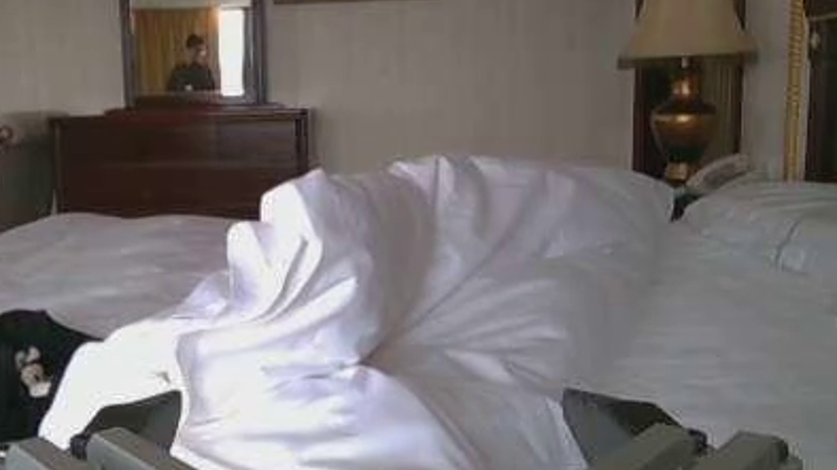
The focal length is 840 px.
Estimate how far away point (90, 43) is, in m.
4.121
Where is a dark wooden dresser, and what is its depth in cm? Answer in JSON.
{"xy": [190, 160], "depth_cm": 370.4}
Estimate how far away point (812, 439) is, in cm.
85.2
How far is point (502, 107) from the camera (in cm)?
407.0
